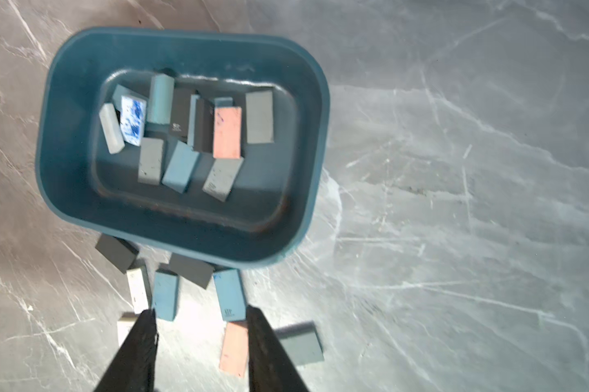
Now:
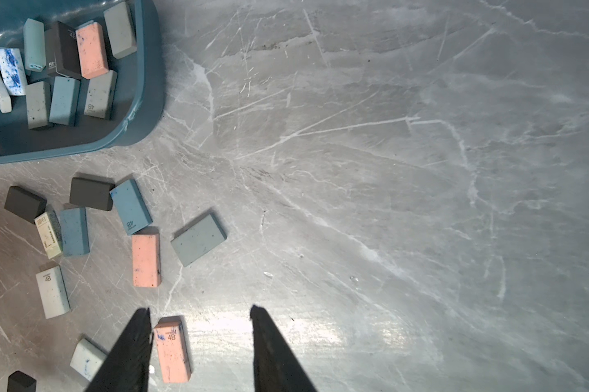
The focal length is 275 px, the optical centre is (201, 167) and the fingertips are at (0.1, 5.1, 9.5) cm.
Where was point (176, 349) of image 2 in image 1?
out of view
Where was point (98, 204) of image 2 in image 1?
[196, 280]
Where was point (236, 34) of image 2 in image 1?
[383, 164]
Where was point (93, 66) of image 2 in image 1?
[228, 152]
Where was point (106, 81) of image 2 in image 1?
[234, 167]
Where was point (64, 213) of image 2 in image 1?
[159, 275]
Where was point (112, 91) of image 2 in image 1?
[236, 177]
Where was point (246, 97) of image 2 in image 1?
[376, 231]
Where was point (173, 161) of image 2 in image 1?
[283, 264]
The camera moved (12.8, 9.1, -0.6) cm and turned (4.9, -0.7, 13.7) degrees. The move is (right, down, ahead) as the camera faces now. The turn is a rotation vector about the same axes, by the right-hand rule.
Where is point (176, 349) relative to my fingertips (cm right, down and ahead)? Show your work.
Same point in image 1: out of view, so can't triangulate
Depth ≈ 24.2 cm
Right of the camera ≈ -2.2 cm
Down from the camera ≈ 15.0 cm
Offset = (right, down, depth) - fingertips = (-2.2, 15.0, 24.2) - (0.1, 5.1, 9.5) = (-2.3, 9.9, 14.7) cm
Would closing now pinch that exact spot? no
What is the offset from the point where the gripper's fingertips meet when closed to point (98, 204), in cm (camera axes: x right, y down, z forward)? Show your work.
Same point in image 1: (196, 280)
Lens distortion: small
With the camera's turn undone = (196, 280) rotated by (-4.9, 0.7, -13.7) degrees = (230, 306)
Shift in x = 230 - 98 = 132 px
Pixels from centre = 230 - 201 = 29 px
Depth = (focal length · move right - pixels from centre · move ahead) / shift = (275 · 12.8 - 29 · (-0.6)) / 132 = (3520 - (-17.4)) / 132 = 3537.4 / 132 = 26.8 cm
Right of the camera ≈ -10.0 cm
Down from the camera ≈ 3.4 cm
Offset = (right, down, depth) - fingertips = (-10.0, 3.4, 26.8) - (0.1, 5.1, 9.5) = (-10.1, -1.7, 17.3) cm
Would closing now pinch that exact spot? no
